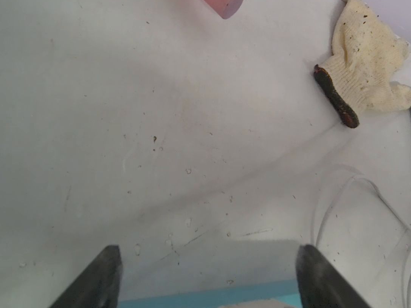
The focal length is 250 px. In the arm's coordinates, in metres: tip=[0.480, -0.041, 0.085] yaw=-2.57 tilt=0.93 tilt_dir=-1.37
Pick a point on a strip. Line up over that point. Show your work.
Strip: at (165, 301)
Spot straight below the gripper: (162, 247)
Gap right in the picture ≈ 0.004 m
Gap up in the picture ≈ -0.027 m
Picture right, in the arm's axes = (cos(yaw), sin(yaw)) = (cos(-2.57), sin(-2.57)) = (-0.841, -0.541)
Picture up, in the arm's axes = (-sin(yaw), cos(yaw)) = (0.541, -0.841)
Move = gap right × picture right + gap up × picture up = 0.004 × (-0.841, -0.541) + (-0.027) × (0.541, -0.841) = (-0.018, 0.021) m
New position = tip + move = (0.480, -0.041) + (-0.018, 0.021) = (0.462, -0.020) m
Length of the move = √((-0.018)² + 0.021²) = 0.028 m
Lined up already (within 0.02 m)? 0.028 ≥ 0.02, so no
